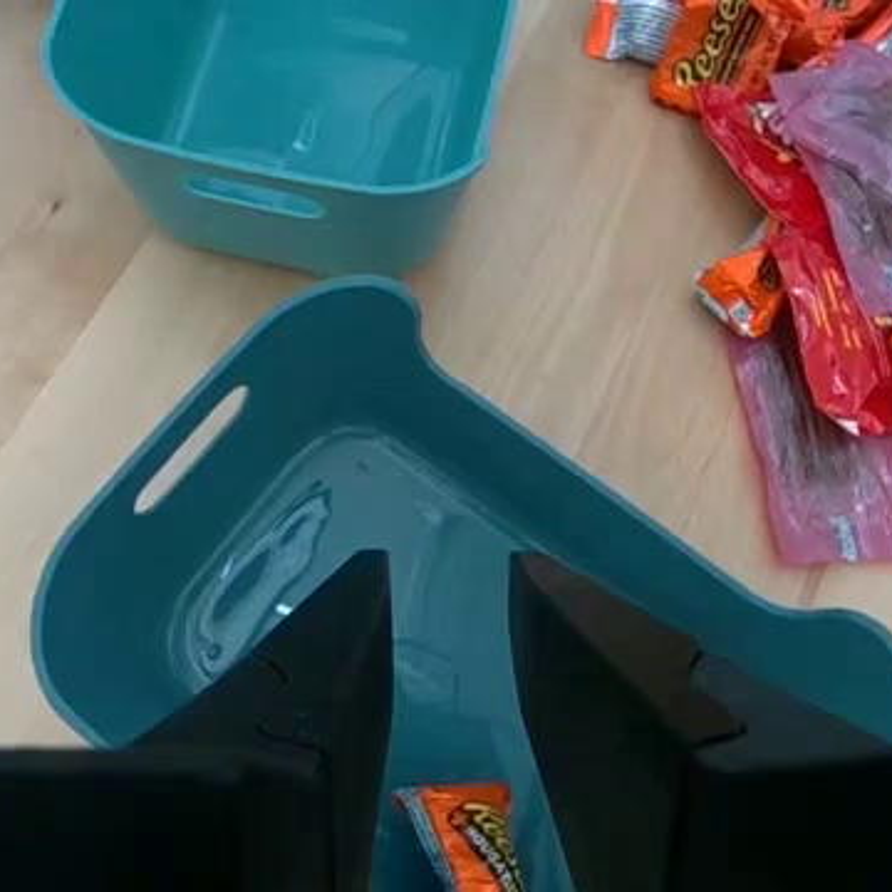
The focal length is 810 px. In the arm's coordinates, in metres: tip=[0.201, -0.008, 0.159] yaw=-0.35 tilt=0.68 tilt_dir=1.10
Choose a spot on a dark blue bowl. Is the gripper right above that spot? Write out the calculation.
Dark blue bowl: at (199, 618)
Where the gripper would land: (364, 670)
Gap right in the image ≈ -0.056 m
Gap up in the image ≈ 0.016 m
Image right, in the arm's axes = (cos(yaw), sin(yaw)) = (cos(-0.35), sin(-0.35)) = (0.939, -0.343)
Image up, in the arm's axes = (-sin(yaw), cos(yaw)) = (0.343, 0.939)
Move = gap right × image right + gap up × image up = -0.056 × (0.939, -0.343) + 0.016 × (0.343, 0.939) = (-0.047, 0.034) m
Goal = tip + move = (0.201, -0.008) + (-0.047, 0.034) = (0.154, 0.026) m
Length of the move = √((-0.047)² + 0.034²) = 0.058 m
Lined up (within 0.02 m)? 0.058 ≥ 0.02, so no
